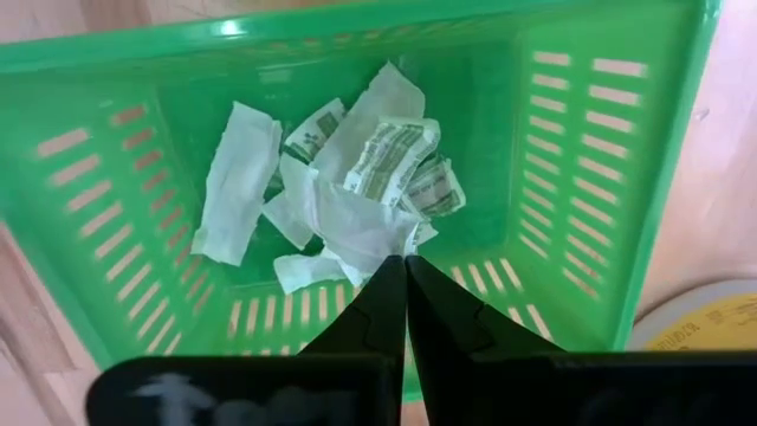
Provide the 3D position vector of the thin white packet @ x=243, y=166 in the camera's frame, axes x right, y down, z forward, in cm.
(-4.6, -1.6, 13.3)
